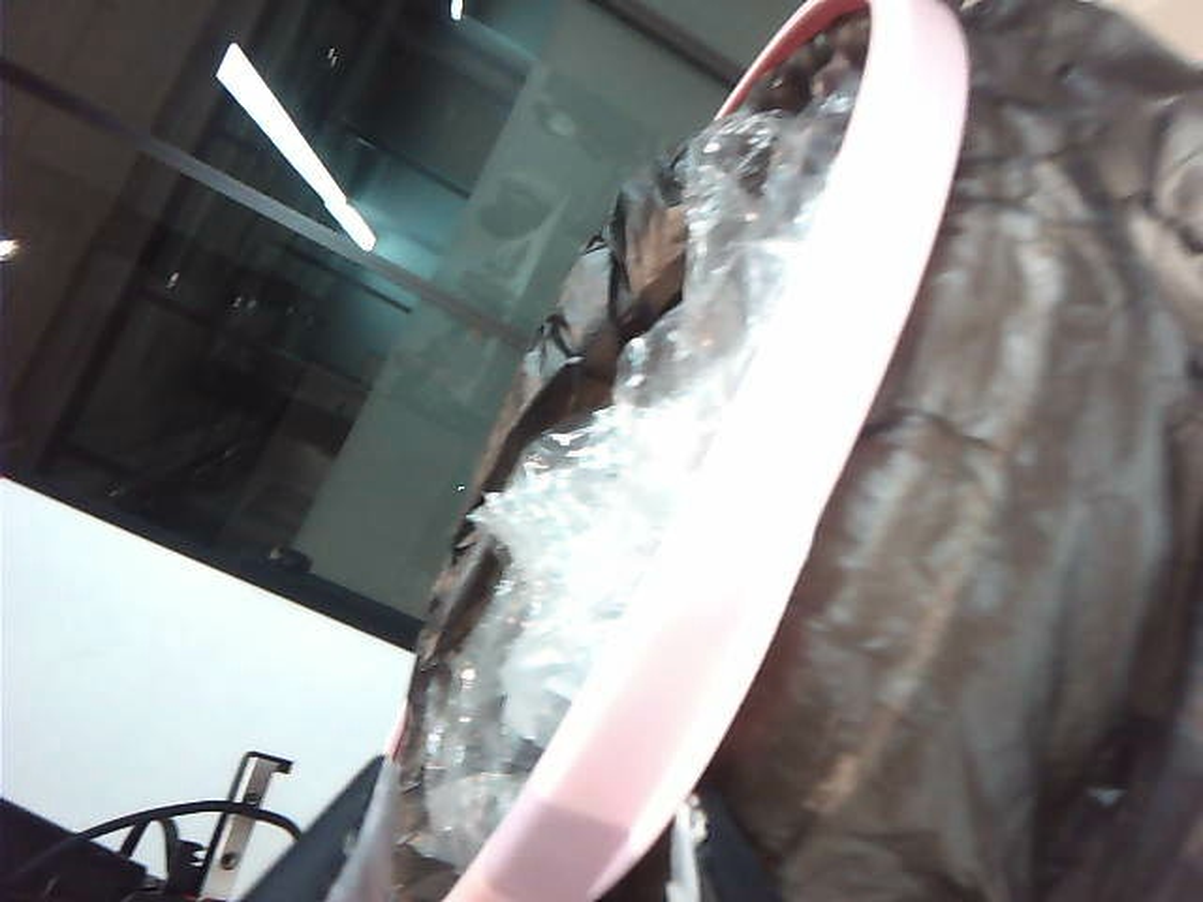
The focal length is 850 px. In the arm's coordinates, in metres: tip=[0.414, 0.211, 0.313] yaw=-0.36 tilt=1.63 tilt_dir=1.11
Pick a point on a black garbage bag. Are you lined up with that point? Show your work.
Black garbage bag: at (995, 545)
Going straight down, the gripper lands at: (565, 795)
Error right in the image ≈ 0.044 m
Error up in the image ≈ 0.020 m
Image right, in the arm's axes = (cos(yaw), sin(yaw)) = (cos(-0.36), sin(-0.36)) = (0.936, -0.352)
Image up, in the arm's axes = (-sin(yaw), cos(yaw)) = (0.352, 0.936)
Move = error right * image right + error up * image up = 0.044 * (0.936, -0.352) + 0.020 * (0.352, 0.936) = (0.048, 0.003) m
New position = tip + move = (0.414, 0.211) + (0.048, 0.003) = (0.462, 0.214) m
Length of the move = sqrt(0.048^2 + 0.003^2) = 0.048 m
Lined up (within 0.02 m)? 0.048 >= 0.02, so no
